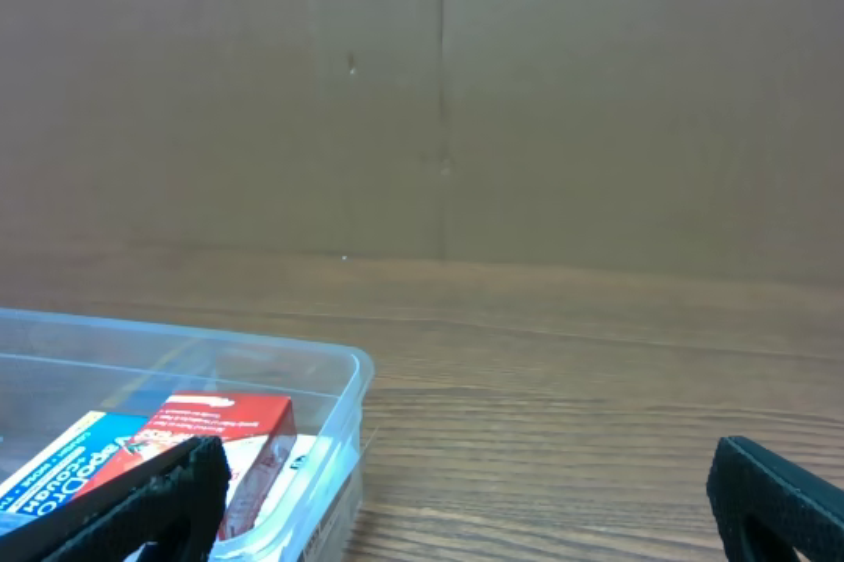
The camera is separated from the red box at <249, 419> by 27.2 cm.
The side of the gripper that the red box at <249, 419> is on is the left.
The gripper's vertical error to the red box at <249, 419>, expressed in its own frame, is 11.1 cm down.
